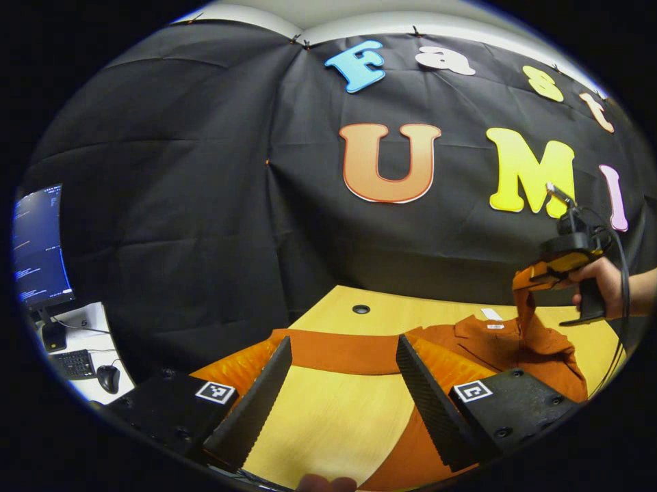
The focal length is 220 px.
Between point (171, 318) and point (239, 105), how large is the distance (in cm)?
82.3

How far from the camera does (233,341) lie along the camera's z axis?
26.61 inches

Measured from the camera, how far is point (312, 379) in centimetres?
32.3

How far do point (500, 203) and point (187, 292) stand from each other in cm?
96.0

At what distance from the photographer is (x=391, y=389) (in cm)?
28.4

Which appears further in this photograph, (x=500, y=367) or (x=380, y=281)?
(x=380, y=281)

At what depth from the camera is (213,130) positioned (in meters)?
0.541

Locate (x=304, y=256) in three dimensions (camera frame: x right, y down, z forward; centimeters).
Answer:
(-8.6, 4.2, 76.8)

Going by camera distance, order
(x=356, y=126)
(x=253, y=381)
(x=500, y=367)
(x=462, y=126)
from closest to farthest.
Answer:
1. (x=253, y=381)
2. (x=500, y=367)
3. (x=462, y=126)
4. (x=356, y=126)

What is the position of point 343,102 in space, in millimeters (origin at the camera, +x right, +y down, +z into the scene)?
(36, -551, 591)

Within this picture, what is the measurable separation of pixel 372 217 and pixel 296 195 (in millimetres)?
260

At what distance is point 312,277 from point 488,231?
0.616 metres

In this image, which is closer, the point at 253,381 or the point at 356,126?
the point at 253,381

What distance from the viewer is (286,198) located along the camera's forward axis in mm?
712

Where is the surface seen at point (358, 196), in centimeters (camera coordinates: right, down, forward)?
(8.8, -16.6, 62.3)

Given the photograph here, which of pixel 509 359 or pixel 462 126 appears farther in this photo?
pixel 462 126

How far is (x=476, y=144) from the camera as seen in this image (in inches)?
17.81

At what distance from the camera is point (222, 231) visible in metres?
0.626

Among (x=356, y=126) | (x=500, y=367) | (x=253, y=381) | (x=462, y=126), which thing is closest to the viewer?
(x=253, y=381)

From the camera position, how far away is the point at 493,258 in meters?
0.500

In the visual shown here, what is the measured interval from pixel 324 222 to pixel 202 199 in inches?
15.57

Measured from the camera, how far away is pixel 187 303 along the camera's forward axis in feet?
1.848

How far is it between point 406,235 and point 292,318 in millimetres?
583
